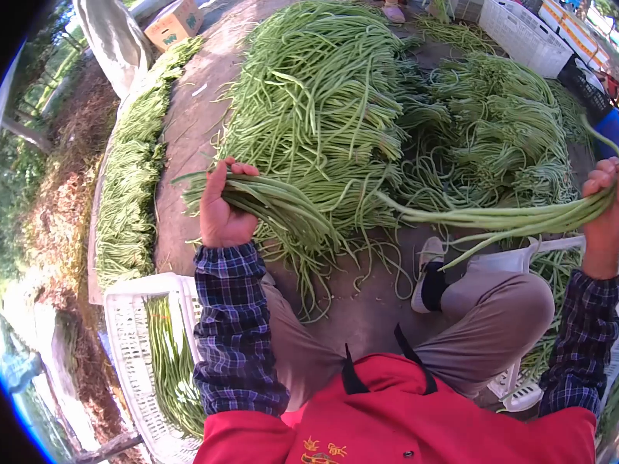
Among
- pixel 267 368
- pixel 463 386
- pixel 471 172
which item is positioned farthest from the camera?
pixel 471 172

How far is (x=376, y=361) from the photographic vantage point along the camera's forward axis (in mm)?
371

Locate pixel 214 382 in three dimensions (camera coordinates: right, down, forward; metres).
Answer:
(-0.130, 0.196, 0.251)

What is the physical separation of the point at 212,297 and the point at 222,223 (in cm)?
8.9

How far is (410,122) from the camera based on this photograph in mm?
753

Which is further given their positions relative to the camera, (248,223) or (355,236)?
(355,236)

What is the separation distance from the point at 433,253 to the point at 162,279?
85.2 cm

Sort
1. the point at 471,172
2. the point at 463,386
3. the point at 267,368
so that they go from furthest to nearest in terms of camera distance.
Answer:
the point at 471,172, the point at 463,386, the point at 267,368

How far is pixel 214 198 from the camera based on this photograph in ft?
0.898

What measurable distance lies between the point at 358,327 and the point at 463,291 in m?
0.368

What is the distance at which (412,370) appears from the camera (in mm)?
336

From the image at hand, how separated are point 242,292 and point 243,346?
6.7cm

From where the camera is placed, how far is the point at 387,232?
733 millimetres

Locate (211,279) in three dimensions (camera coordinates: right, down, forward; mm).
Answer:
(-119, 56, 267)

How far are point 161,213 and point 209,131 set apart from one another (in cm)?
45.3

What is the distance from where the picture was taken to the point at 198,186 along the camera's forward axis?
298 millimetres

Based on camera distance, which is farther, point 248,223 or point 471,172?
point 471,172

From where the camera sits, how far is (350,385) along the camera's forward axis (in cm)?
32.8

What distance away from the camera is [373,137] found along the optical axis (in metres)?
0.597

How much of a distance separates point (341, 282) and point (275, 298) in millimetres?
393

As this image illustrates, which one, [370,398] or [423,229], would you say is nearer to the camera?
[370,398]

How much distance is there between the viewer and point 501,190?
65.5cm

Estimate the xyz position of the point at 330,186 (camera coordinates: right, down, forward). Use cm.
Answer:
(5.6, -12.0, 62.7)
